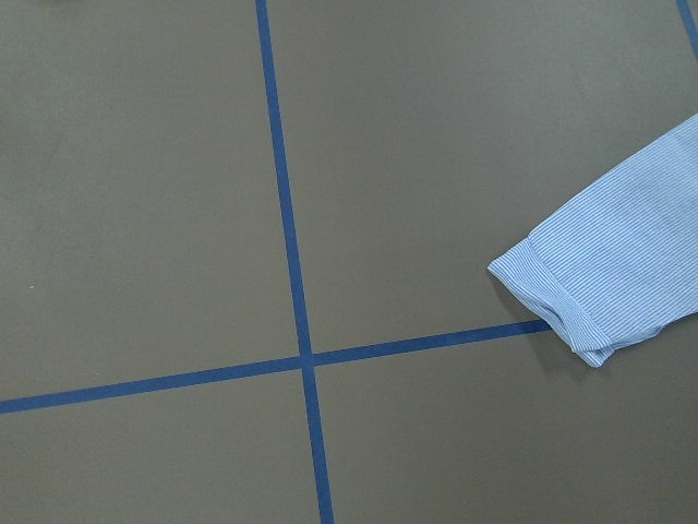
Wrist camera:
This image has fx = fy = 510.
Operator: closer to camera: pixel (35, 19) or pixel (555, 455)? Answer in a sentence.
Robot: Pixel (555, 455) is closest.
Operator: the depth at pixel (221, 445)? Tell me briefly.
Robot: Close to 15.5 inches.
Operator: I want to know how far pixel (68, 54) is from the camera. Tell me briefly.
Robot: About 18.3 inches from the camera.
